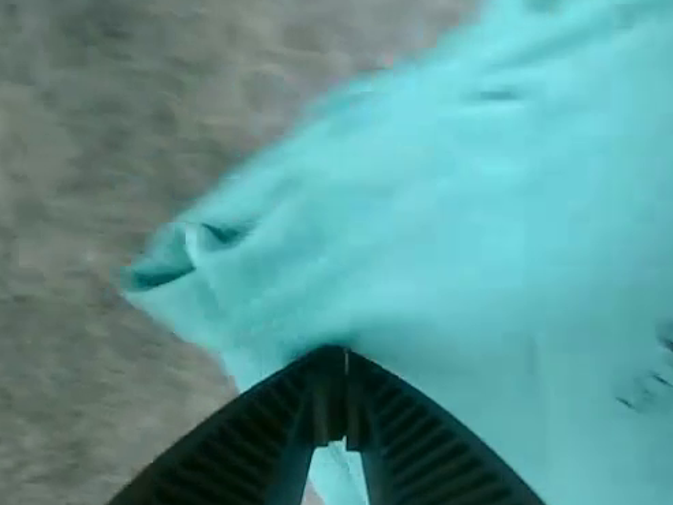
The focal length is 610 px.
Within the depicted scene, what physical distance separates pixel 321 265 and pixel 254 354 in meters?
0.028

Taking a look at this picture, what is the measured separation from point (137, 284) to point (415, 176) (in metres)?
0.070

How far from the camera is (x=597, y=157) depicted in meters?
0.121

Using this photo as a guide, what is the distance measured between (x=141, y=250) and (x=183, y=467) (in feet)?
0.209

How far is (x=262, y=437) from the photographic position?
0.103 m

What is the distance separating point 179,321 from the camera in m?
0.145

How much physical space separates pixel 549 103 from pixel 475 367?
2.47 inches

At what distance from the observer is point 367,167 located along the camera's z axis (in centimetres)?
12.5

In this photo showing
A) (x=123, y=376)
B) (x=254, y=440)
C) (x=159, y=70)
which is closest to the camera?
(x=254, y=440)

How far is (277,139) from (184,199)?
2.6cm

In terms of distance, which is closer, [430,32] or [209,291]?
[430,32]

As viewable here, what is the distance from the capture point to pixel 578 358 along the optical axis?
0.141m

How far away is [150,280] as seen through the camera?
144 mm

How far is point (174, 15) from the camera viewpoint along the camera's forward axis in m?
0.122

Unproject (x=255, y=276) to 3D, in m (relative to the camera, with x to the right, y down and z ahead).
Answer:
(-0.017, 0.005, 0.135)

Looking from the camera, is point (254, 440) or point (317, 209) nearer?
point (254, 440)

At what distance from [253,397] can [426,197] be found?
53mm

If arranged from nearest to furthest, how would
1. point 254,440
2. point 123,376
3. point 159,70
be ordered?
point 254,440 < point 159,70 < point 123,376

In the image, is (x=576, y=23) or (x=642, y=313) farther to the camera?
(x=642, y=313)

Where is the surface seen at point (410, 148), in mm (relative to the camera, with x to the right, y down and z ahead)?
(15, -21, 123)

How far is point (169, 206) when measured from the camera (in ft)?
0.455

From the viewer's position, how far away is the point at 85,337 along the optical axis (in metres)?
0.158

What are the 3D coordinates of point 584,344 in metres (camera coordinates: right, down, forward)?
(0.058, 0.021, 0.139)
